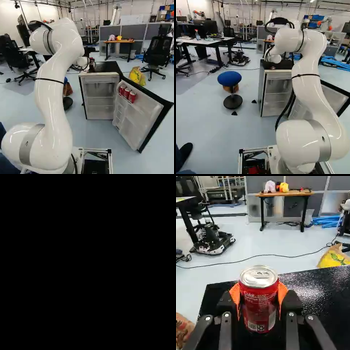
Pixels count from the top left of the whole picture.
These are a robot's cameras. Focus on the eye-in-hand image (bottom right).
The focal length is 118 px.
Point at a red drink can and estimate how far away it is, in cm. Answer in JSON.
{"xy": [260, 303], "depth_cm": 16.5}
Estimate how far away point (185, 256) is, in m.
1.96
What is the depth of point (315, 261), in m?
1.68
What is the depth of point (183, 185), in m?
1.83
